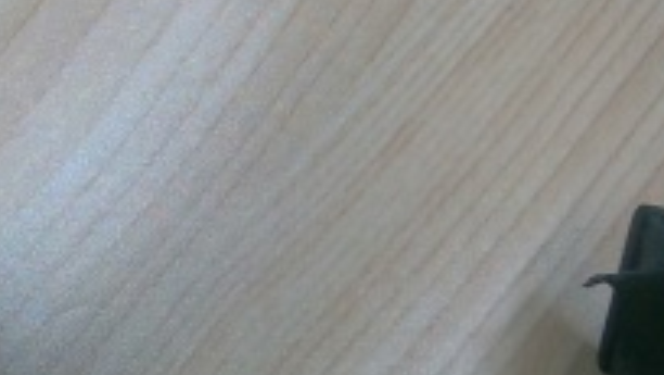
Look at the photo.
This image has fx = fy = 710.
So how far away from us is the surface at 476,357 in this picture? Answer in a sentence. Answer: The surface at 476,357 has a depth from the camera of 104 millimeters.
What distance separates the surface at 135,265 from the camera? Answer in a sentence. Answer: Relative to the camera, the surface at 135,265 sits at a depth of 100 millimeters.
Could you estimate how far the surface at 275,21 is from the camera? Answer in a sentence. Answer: The depth at the surface at 275,21 is 124 millimeters.
